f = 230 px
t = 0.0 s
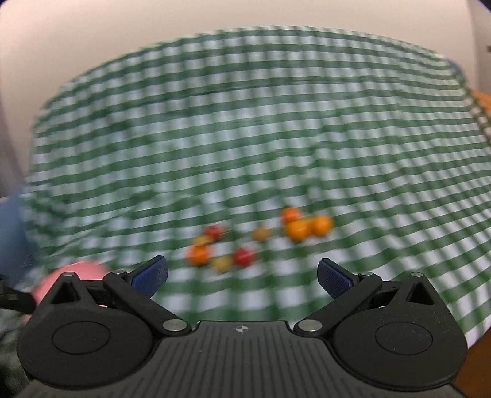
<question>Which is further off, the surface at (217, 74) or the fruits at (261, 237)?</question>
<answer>the surface at (217, 74)</answer>
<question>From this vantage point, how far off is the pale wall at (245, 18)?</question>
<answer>The camera is 586 millimeters from the pale wall at (245, 18).</answer>
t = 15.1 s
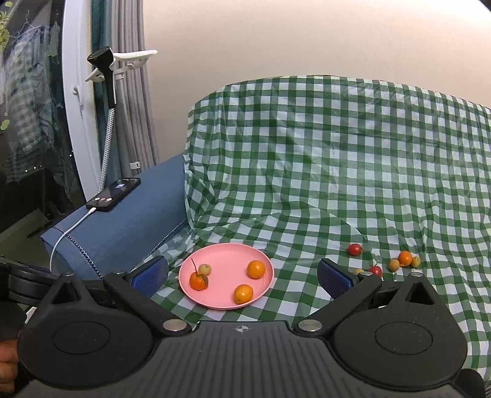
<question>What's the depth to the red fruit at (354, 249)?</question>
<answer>The red fruit at (354, 249) sits about 501 millimeters away.</answer>
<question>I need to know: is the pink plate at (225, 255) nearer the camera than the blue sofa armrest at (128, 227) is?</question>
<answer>no</answer>
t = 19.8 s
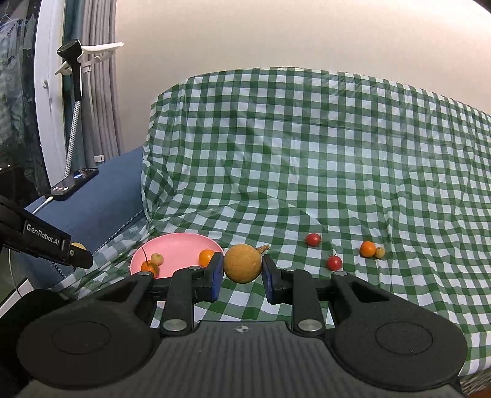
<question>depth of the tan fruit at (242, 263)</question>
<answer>That's 130 millimeters.</answer>
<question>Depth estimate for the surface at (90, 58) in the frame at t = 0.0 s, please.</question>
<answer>574 millimeters from the camera.</answer>
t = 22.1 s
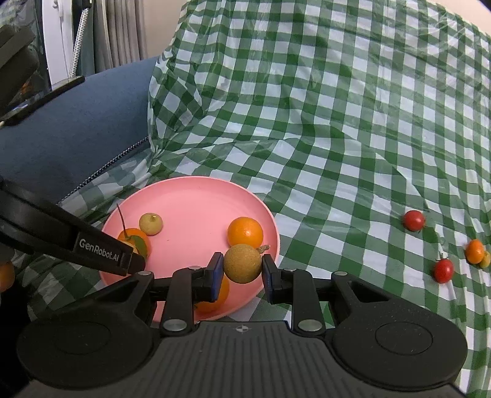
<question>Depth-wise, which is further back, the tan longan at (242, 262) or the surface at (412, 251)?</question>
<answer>I'd go with the surface at (412, 251).</answer>
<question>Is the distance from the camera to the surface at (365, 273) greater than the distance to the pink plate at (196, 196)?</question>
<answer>no</answer>
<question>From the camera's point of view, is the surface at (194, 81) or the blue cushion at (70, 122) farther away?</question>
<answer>The surface at (194, 81) is more distant.</answer>
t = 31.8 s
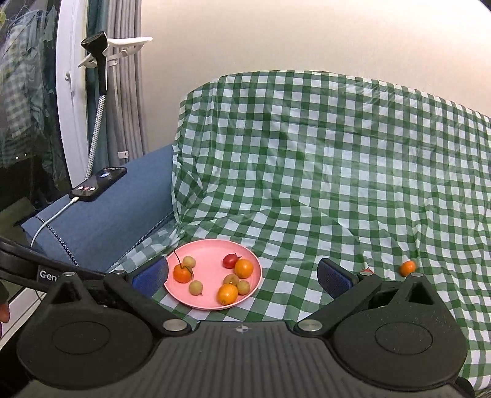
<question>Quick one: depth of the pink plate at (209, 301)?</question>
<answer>I'd say 389 millimeters.</answer>
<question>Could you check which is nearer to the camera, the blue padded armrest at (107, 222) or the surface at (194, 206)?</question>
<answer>The blue padded armrest at (107, 222), by the look of it.</answer>
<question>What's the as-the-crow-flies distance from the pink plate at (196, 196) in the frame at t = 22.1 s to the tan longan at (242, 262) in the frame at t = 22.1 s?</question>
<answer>Best guess: 182 millimeters.</answer>
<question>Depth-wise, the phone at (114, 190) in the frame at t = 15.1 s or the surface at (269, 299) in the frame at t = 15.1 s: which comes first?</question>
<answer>The surface at (269, 299) in the frame at t = 15.1 s is nearer.</answer>
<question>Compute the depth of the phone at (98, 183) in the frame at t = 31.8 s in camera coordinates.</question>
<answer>That's 440 millimeters.</answer>
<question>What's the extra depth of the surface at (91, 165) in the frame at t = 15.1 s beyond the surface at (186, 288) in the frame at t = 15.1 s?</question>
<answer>I'd say 605 millimeters.</answer>
